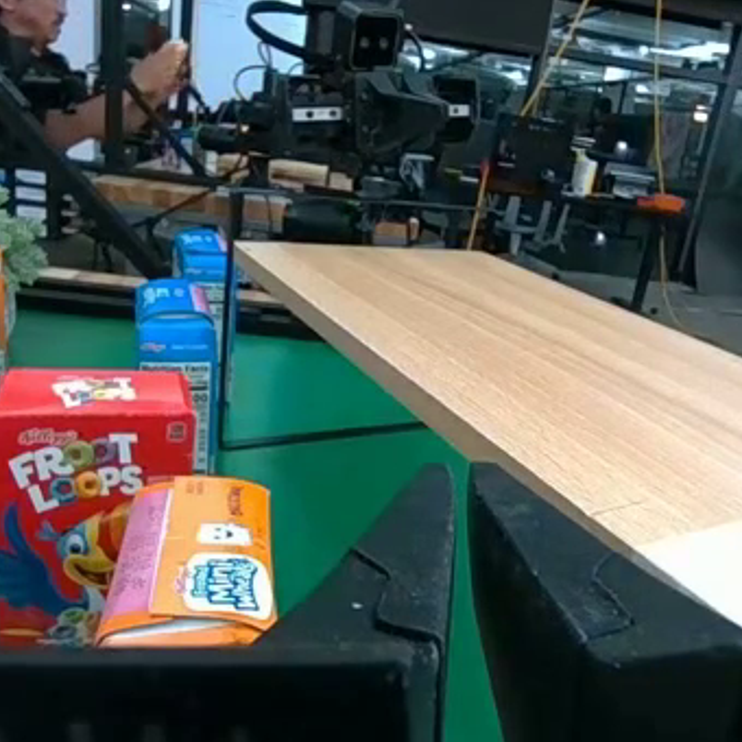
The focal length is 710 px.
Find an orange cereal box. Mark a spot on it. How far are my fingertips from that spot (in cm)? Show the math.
Where the fingertips would meet: pixel (477, 502), depth ≈ 10.9 cm
Orange cereal box: pixel (195, 572), depth ≈ 17.2 cm
Ahead = object depth − fingertip depth = 17.2 − 10.9 = 6.3 cm
Right of the fingertips ≈ -6.2 cm
Down from the fingertips ≈ 2.8 cm
Distance = √(ahead² + right² + down²) = √(6.3² + (-6.2)² + 2.8²) = 9.3 cm
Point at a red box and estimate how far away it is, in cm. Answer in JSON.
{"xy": [88, 428], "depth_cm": 25.6}
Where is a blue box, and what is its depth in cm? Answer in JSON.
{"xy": [175, 319], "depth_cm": 36.6}
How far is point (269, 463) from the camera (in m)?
0.497
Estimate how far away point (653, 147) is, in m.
4.077
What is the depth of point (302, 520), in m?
0.435
